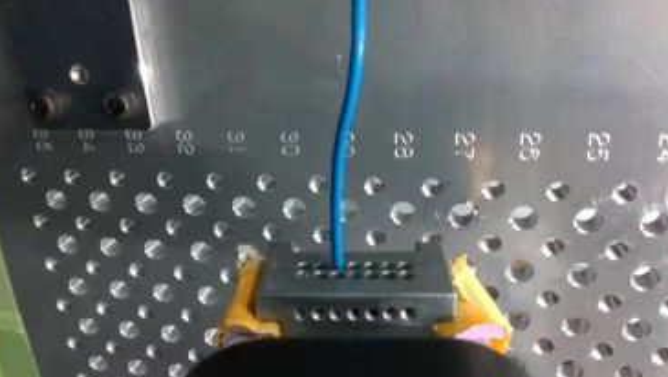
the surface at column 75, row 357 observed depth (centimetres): 25.5
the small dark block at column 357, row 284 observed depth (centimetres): 10.8
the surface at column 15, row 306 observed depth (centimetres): 25.2
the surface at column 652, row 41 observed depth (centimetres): 15.7
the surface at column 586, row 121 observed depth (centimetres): 16.8
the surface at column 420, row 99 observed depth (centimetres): 17.8
